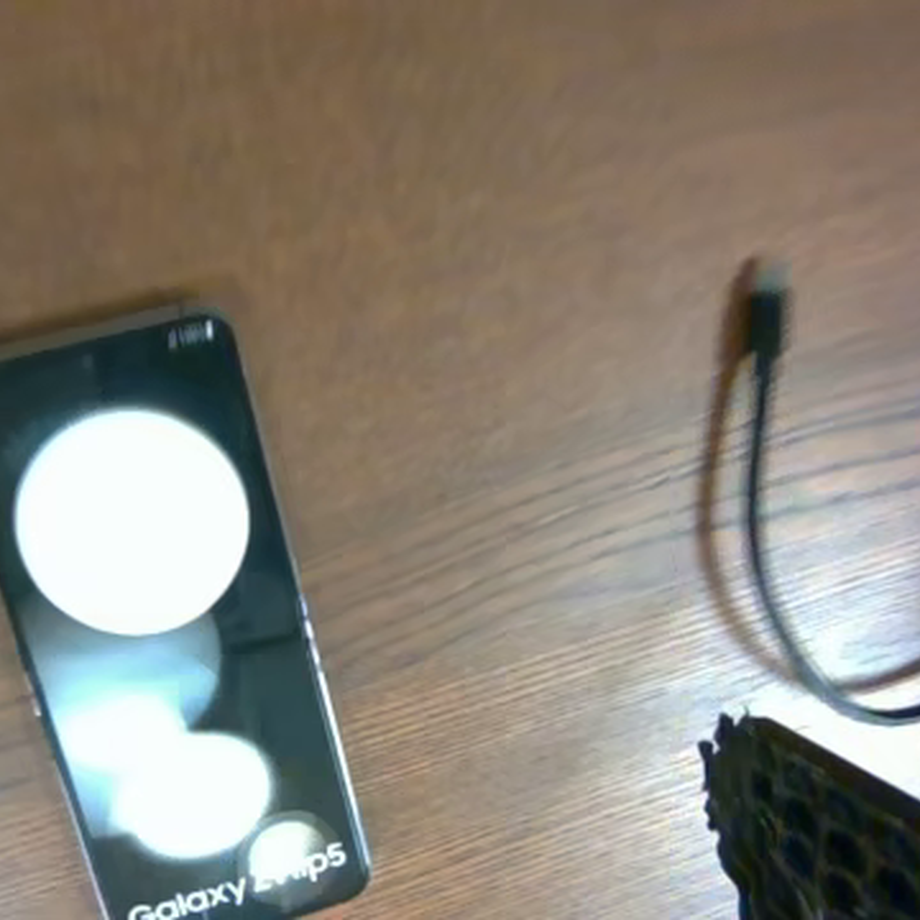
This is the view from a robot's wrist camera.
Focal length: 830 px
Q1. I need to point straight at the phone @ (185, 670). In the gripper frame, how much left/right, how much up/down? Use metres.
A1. left 0.040 metres, then down 0.071 metres

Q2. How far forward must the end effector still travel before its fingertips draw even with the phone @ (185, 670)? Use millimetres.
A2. around 98 millimetres

